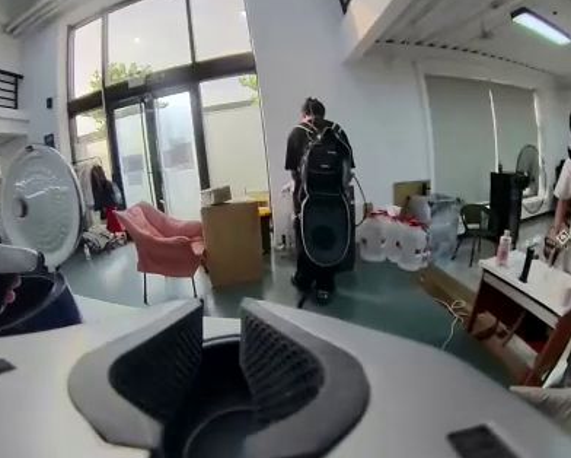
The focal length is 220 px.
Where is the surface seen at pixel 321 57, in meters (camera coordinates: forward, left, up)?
(2.427, -0.593, 2.186)

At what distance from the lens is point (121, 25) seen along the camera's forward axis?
2.041 metres

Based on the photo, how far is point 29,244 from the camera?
278 millimetres

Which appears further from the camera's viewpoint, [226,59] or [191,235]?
[226,59]

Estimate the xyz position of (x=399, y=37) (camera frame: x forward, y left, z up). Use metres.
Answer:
(2.226, -1.691, 2.373)

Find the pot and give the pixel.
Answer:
(209,442)

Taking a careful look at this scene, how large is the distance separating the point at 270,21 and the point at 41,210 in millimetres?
3408

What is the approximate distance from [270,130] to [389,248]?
198.9 centimetres

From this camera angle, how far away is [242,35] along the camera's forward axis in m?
2.430

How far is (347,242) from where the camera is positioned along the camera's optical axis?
1.464 metres

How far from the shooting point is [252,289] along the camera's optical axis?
2.039 m

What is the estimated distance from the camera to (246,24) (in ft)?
7.797

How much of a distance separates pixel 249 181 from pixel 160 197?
1.435 metres

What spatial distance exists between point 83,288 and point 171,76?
10.299 ft

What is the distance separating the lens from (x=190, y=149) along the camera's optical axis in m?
2.866

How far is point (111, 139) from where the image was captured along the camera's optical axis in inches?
101.83

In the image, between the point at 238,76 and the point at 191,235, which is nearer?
the point at 191,235
